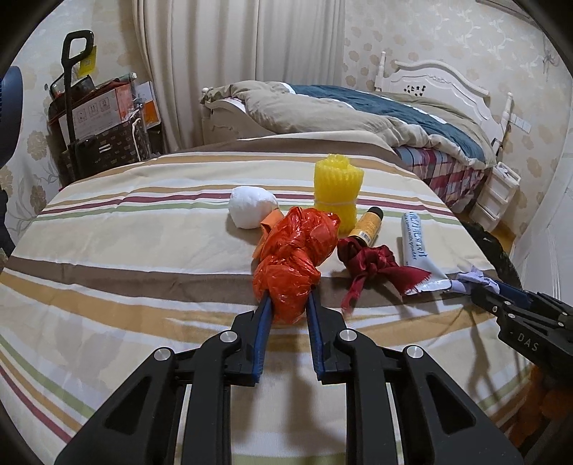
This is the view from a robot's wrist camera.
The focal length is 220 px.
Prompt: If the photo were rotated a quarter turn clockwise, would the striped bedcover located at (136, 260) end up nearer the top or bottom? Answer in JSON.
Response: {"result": "top"}

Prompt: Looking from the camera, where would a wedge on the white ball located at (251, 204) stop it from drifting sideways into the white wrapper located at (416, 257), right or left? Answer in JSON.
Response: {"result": "right"}

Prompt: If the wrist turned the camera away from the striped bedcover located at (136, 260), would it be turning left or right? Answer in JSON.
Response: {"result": "right"}

